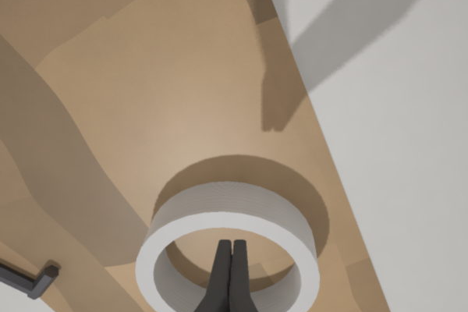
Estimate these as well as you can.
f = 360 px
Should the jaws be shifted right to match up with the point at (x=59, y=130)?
no
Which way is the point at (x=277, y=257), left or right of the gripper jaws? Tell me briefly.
Right, as far as I can tell.
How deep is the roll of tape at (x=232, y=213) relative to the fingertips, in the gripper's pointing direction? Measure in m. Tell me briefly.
About 0.032 m.
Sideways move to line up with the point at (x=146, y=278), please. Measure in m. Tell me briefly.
For the point at (x=146, y=278): 0.048 m left.
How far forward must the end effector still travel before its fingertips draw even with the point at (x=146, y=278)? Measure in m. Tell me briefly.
Estimated 0.032 m.
